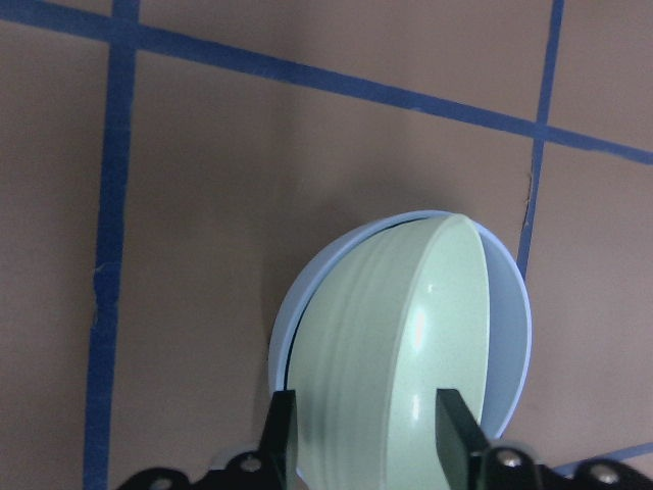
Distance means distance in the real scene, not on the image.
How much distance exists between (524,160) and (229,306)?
0.200m

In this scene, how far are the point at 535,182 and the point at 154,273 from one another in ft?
0.764

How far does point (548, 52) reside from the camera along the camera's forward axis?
0.951 feet

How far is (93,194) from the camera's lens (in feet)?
0.620

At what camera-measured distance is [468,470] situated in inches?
4.62

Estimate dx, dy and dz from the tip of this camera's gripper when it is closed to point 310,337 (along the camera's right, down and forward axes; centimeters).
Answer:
(-1.9, -2.5, 1.1)

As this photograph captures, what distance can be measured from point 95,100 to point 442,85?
17.2 cm

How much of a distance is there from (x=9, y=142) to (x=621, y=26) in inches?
14.30

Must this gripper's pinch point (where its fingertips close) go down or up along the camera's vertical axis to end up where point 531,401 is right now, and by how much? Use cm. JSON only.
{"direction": "down", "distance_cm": 5.0}

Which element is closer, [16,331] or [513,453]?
[513,453]

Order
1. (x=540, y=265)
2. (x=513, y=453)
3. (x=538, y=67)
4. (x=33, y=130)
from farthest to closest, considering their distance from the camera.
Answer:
(x=540, y=265), (x=538, y=67), (x=33, y=130), (x=513, y=453)

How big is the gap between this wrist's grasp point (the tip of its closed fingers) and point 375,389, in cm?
1.4

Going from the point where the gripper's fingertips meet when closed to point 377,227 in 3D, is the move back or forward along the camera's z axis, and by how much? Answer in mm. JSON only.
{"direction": "forward", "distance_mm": 26}

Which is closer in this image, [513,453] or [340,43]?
[513,453]

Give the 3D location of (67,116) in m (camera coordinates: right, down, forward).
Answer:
(-0.100, -0.050, 0.181)

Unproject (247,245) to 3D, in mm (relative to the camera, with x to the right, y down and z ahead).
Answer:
(-38, -1, 220)

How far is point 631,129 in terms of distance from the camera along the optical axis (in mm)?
336

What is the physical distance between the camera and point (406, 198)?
0.842ft

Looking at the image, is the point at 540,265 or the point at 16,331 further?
the point at 540,265

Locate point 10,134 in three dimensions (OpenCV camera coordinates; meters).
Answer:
(-0.118, -0.042, 0.174)

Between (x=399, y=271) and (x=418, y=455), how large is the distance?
110 mm

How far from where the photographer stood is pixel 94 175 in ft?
0.617

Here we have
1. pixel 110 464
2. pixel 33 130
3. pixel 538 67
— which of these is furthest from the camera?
pixel 538 67

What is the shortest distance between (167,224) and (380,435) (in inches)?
4.82

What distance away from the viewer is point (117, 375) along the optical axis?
0.203 meters

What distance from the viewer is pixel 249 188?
217mm

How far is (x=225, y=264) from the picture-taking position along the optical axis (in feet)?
0.710
